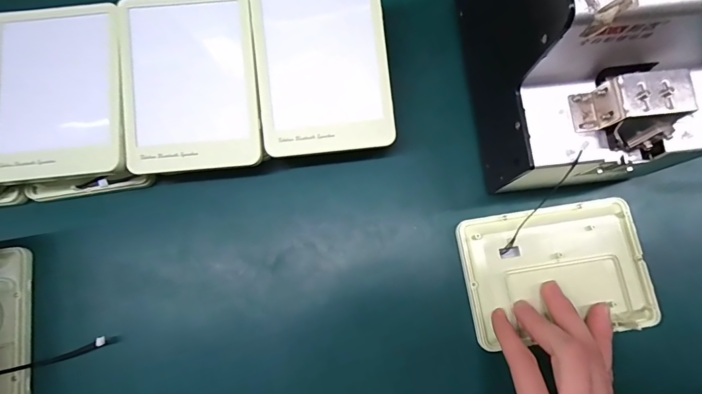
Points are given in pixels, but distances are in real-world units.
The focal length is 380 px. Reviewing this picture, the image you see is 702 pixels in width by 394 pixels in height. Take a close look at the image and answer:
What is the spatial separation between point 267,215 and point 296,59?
125 mm

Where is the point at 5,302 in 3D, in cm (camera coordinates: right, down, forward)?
(-24.9, 7.6, 27.3)

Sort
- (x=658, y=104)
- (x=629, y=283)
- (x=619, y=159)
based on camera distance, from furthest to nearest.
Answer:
1. (x=629, y=283)
2. (x=619, y=159)
3. (x=658, y=104)

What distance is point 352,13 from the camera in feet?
0.971

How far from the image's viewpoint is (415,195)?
307 mm

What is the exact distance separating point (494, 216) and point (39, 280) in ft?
1.188

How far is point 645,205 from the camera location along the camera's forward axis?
308 millimetres

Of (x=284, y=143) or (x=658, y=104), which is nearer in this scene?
(x=658, y=104)

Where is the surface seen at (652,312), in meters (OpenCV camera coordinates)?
(0.225, 0.086, 0.275)

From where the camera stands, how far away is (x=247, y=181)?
31.5 centimetres

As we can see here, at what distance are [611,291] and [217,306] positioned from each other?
297 millimetres

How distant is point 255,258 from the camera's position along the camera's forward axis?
0.299 meters

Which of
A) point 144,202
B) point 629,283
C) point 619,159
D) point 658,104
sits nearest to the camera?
point 658,104

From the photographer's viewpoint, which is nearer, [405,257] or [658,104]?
[658,104]

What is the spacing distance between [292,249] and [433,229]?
0.115m

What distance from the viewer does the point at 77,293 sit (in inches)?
11.52

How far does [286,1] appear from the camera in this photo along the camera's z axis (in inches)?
11.54

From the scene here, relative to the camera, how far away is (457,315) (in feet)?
0.950

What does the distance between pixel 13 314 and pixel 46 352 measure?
0.121 ft

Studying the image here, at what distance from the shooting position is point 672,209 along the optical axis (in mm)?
300

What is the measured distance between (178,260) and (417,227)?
19.3 cm

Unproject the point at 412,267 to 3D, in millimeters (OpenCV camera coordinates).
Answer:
(50, 57, 301)

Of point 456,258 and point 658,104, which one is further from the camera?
point 456,258
